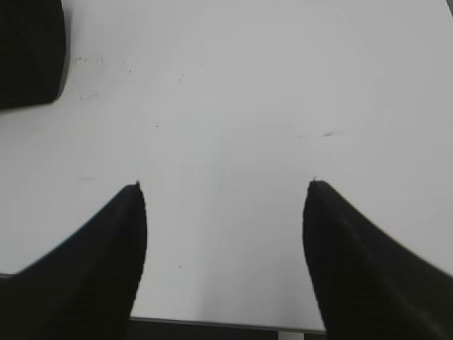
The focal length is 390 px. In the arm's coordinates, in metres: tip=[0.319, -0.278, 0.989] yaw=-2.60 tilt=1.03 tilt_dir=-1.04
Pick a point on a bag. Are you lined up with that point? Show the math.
Bag: at (13, 34)
Where the gripper would land if lowered vertically: (221, 328)
Error right in the image: about -0.181 m
Error up in the image: about 0.225 m
Image right, in the arm's axes = (cos(yaw), sin(yaw)) = (cos(-2.60), sin(-2.60)) = (-0.857, -0.516)
Image up, in the arm's axes = (-sin(yaw), cos(yaw)) = (0.516, -0.857)
Move = error right * image right + error up * image up = -0.181 * (-0.857, -0.516) + 0.225 * (0.516, -0.857) = (0.271, -0.099) m
Target = tip + move = (0.319, -0.278) + (0.271, -0.099) = (0.590, -0.377) m
Distance to move = sqrt(0.271^2 + (-0.099)^2) = 0.289 m
Lined up (within 0.02 m)? 0.289 >= 0.02, so no
